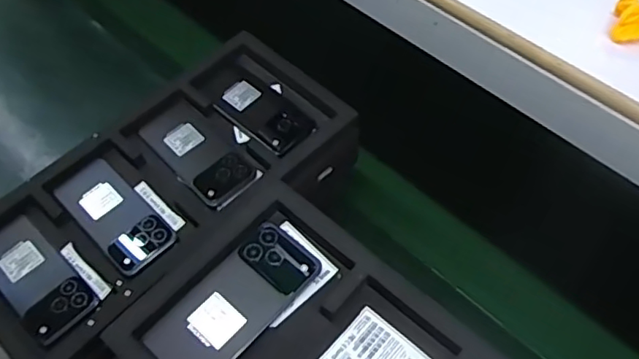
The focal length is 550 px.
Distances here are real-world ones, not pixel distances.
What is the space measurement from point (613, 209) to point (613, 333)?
0.183 metres

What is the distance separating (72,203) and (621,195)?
754mm

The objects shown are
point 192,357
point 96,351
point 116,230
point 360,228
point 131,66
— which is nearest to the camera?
point 192,357

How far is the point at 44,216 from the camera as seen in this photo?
643 millimetres

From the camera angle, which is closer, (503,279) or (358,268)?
(358,268)

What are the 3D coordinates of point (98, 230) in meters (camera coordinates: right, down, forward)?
(-0.262, 0.060, 0.636)

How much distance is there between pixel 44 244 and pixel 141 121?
0.199 metres

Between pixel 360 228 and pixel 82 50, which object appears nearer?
pixel 360 228

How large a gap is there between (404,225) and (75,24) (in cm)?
74.9

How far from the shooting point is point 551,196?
2.808 ft

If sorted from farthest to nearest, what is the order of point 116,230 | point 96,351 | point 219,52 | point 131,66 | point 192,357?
point 131,66 > point 219,52 > point 116,230 > point 96,351 > point 192,357

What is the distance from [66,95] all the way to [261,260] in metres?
0.667

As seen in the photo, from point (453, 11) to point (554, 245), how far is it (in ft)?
1.604

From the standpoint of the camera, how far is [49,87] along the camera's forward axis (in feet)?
3.297

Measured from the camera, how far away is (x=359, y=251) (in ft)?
1.665

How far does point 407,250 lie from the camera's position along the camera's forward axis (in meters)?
0.903

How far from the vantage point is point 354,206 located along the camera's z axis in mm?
894

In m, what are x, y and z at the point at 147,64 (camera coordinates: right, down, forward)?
(-0.312, -0.207, 0.995)

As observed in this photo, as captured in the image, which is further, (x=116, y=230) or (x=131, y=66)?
(x=131, y=66)

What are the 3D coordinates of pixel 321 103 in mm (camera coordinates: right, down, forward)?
(2, -99, 739)

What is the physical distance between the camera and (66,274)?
59.8 cm

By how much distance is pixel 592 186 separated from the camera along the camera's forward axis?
83.5cm

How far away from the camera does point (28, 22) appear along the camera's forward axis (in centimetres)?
109.8
